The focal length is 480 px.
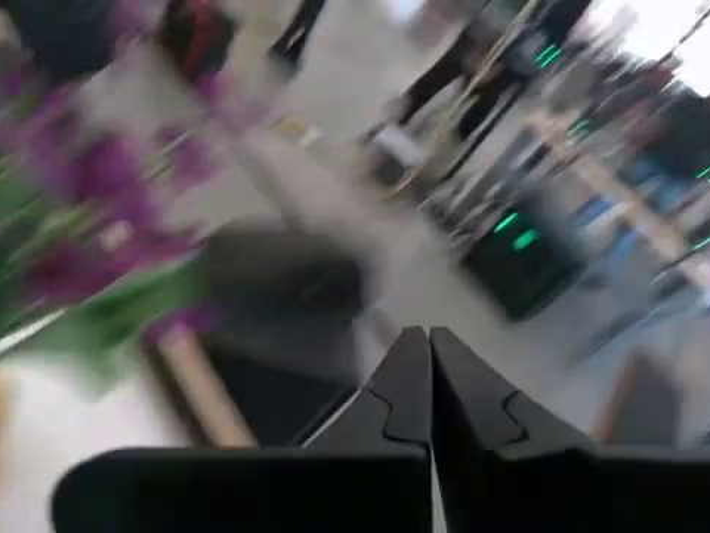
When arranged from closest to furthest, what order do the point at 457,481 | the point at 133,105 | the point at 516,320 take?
the point at 457,481, the point at 133,105, the point at 516,320

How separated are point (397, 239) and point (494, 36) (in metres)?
1.432

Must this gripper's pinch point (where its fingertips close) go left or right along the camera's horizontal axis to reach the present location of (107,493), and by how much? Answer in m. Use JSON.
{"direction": "left", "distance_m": 0.035}

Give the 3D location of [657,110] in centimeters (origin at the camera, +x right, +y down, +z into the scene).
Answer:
(195.3, -100.7, 294.3)

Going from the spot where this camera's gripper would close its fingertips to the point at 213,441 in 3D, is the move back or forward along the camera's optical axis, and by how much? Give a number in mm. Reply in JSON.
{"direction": "forward", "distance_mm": 313}

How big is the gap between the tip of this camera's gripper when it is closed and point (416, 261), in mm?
2652

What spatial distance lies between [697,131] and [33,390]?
3.672 m

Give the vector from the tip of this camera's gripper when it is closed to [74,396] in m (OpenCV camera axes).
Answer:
(-0.246, 0.088, 0.291)

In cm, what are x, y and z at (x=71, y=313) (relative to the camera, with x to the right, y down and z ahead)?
(-14.4, 2.4, 24.8)

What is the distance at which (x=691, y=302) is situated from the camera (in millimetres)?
3325

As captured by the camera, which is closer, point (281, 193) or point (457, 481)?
point (457, 481)

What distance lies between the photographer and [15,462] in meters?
0.349

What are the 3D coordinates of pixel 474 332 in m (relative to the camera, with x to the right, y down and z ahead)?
(0.647, 0.356, 2.539)

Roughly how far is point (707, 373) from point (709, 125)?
186.2 centimetres

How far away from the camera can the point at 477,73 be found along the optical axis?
9.981 ft

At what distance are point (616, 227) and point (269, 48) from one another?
2784mm

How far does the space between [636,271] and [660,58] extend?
1.404 metres

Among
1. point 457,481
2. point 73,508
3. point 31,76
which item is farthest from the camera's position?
point 31,76

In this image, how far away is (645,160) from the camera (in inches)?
120.37

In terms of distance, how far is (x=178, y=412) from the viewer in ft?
1.427

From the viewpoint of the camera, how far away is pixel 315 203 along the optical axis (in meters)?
2.578

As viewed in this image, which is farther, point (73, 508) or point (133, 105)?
point (133, 105)

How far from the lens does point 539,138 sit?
307.3 cm

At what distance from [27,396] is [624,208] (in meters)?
3.487

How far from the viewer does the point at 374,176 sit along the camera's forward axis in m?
3.214

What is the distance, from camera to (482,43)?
9.780 feet

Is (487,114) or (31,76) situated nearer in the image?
(31,76)
